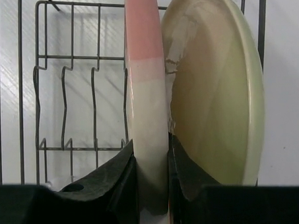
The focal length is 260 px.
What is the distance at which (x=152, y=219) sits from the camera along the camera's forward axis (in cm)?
12.0

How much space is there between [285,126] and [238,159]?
0.807ft

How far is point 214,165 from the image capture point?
6.35 inches

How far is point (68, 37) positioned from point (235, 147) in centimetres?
26.1

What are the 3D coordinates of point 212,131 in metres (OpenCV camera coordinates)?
(0.039, 0.012, 0.160)

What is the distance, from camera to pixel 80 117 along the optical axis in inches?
13.17

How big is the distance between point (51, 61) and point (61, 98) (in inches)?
1.86

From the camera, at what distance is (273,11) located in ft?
1.063

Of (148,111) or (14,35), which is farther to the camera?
(14,35)

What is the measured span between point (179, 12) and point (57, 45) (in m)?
0.181

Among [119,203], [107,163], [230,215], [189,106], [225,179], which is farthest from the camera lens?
[189,106]

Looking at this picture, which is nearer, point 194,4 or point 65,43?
point 194,4

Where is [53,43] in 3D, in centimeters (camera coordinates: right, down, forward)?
(-11.9, -8.5, 32.5)

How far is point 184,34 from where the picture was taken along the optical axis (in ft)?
0.641

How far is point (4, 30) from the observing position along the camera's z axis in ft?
1.061

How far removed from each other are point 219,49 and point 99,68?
0.669ft

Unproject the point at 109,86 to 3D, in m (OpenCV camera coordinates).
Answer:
(-0.050, -0.033, 0.331)

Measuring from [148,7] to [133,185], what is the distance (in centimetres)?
7.5

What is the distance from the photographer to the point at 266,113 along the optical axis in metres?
0.345

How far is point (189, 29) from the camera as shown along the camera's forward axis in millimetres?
188

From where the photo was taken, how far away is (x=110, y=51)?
12.84 inches

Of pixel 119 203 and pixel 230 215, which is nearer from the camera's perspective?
pixel 230 215

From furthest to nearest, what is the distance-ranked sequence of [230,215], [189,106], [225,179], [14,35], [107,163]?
[14,35]
[189,106]
[225,179]
[107,163]
[230,215]
